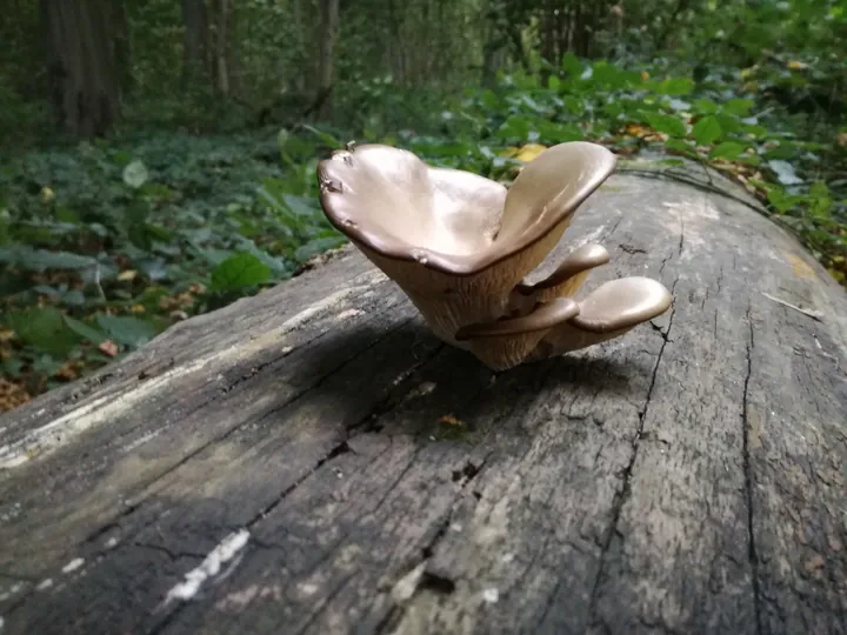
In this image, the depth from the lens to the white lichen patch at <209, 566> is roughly 10.0 inches.
